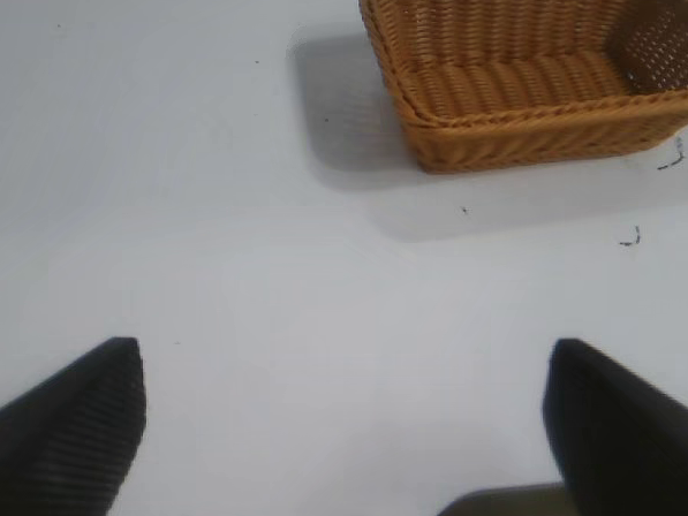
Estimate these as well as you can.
Input: How much more depth does the spot at pixel column 333, row 36 have than the spot at pixel column 265, row 325 (inches)? No need to be exact. Tell me briefly.
Output: Approximately 7in.
Input: Taking 7in as the threshold, is the spot at pixel column 59, row 278 beyond it from the camera? Write 1 for yes and 0 for no.
Output: 1
Input: Checking: how far is the spot at pixel column 31, row 37 from my camera right now (inches)? No need to be exact. Tell me briefly.
Output: I'd estimate 20in.
Input: Taking 31in as the threshold, is the spot at pixel column 176, row 490 beyond it from the camera? Write 1 for yes and 0 for no.
Output: 0
Input: Who's farther from the camera here, the spot at pixel column 560, row 224 or the spot at pixel column 25, row 91? Tell me briefly.
Output: That would be the spot at pixel column 25, row 91.
